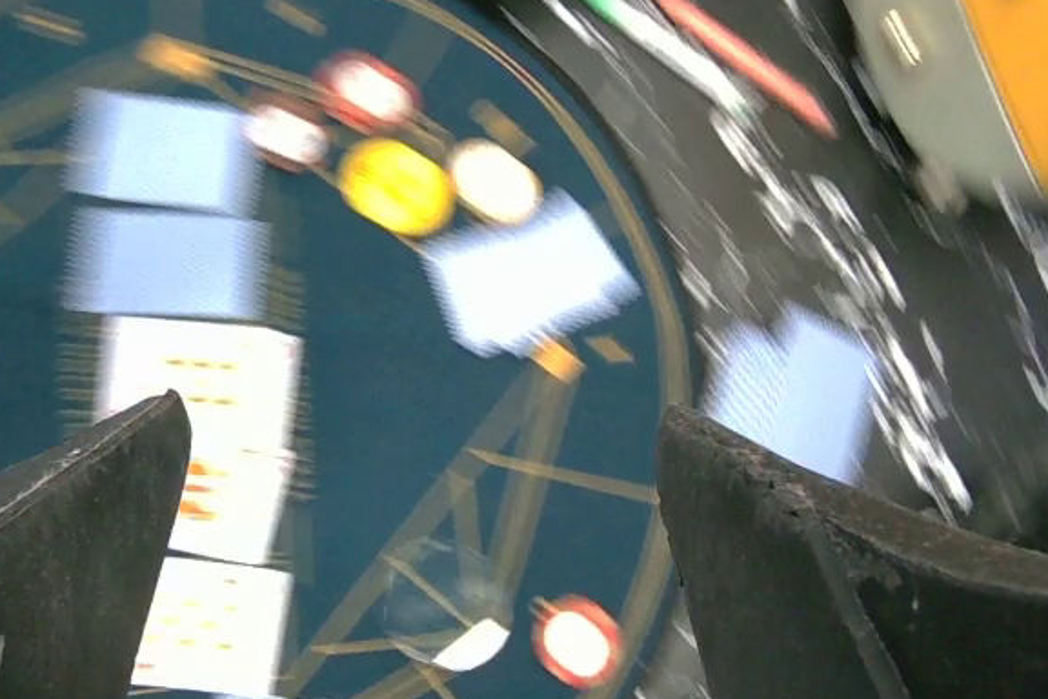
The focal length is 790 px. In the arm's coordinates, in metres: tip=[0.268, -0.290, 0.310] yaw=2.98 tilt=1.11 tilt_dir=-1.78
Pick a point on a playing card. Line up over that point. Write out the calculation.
Playing card: at (208, 650)
Going straight down, the gripper lands at: (368, 473)
Offset right in the picture ≈ -0.081 m
Offset up in the picture ≈ -0.090 m
Picture right, in the arm's axes = (cos(yaw), sin(yaw)) = (cos(2.98), sin(2.98)) = (-0.987, 0.161)
Picture up, in the arm's axes = (-sin(yaw), cos(yaw)) = (-0.161, -0.987)
Move = offset right × picture right + offset up × picture up = -0.081 × (-0.987, 0.161) + (-0.090) × (-0.161, -0.987) = (0.094, 0.076) m
New position = tip + move = (0.268, -0.290) + (0.094, 0.076) = (0.362, -0.214) m
Length of the move = √(0.094² + 0.076²) = 0.121 m
Lined up already (within 0.02 m)? 0.121 ≥ 0.02, so no
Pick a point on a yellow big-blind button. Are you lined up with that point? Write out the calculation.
Yellow big-blind button: at (395, 186)
Going straight down, the gripper lands at: (368, 473)
Offset right in the picture ≈ 0.013 m
Offset up in the picture ≈ 0.167 m
Picture right, in the arm's axes = (cos(yaw), sin(yaw)) = (cos(2.98), sin(2.98)) = (-0.987, 0.161)
Picture up, in the arm's axes = (-sin(yaw), cos(yaw)) = (-0.161, -0.987)
Move = offset right × picture right + offset up × picture up = 0.013 × (-0.987, 0.161) + 0.167 × (-0.161, -0.987) = (-0.040, -0.163) m
New position = tip + move = (0.268, -0.290) + (-0.040, -0.163) = (0.228, -0.453) m
Length of the move = √((-0.040)² + (-0.163)²) = 0.168 m
Lined up (within 0.02 m)? 0.168 ≥ 0.02, so no
